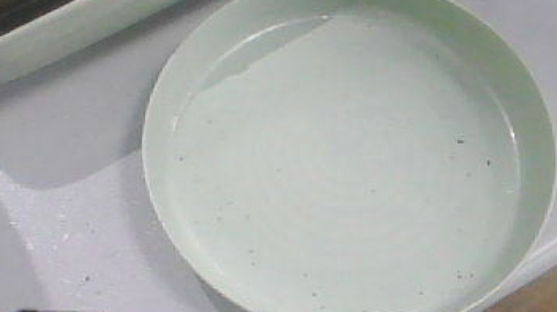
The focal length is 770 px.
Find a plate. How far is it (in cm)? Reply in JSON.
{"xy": [352, 153], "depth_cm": 36.1}
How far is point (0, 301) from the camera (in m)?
0.333
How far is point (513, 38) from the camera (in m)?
0.396
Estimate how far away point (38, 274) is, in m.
0.338
